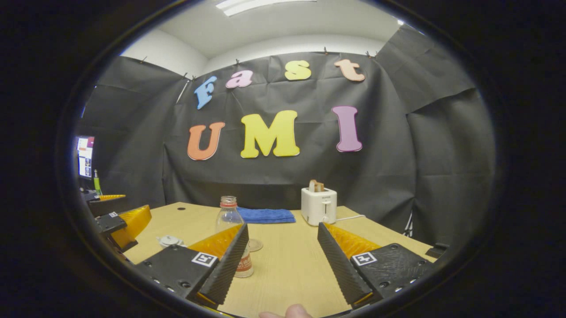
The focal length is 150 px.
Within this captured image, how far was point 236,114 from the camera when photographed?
0.894 meters

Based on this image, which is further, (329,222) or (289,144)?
(289,144)

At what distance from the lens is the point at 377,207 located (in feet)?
1.990

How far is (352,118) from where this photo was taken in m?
0.714

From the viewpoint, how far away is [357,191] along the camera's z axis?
68.5 cm

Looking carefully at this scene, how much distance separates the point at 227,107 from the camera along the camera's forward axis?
0.923 m

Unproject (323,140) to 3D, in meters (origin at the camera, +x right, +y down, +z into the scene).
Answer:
(0.215, -0.140, 0.752)

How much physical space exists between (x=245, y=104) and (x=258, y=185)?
2.097ft

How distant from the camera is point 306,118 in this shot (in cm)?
79.5

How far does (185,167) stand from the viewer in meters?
0.884

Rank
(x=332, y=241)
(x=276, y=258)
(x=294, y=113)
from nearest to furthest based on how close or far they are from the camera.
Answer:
(x=332, y=241) → (x=276, y=258) → (x=294, y=113)

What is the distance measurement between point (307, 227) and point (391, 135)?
0.702m

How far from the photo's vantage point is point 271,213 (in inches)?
25.73

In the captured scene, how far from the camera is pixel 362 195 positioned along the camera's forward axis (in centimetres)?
66.5

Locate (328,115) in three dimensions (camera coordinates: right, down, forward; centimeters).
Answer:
(25.6, -31.2, 76.9)

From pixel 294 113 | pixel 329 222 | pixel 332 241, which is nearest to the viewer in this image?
pixel 332 241

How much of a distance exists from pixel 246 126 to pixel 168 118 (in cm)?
93.7

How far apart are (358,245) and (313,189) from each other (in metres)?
0.537

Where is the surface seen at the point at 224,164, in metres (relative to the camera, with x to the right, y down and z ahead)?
(-0.375, 0.010, 0.832)

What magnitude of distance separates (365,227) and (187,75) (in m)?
2.277

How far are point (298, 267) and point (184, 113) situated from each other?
1503 mm

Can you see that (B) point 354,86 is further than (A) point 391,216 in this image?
Yes

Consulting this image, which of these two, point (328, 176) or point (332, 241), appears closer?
point (332, 241)
